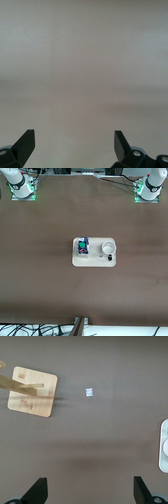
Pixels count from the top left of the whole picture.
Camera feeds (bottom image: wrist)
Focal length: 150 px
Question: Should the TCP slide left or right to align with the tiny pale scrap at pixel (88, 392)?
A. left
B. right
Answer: A. left

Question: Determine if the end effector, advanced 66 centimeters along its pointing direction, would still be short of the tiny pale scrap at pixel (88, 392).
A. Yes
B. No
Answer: B. No

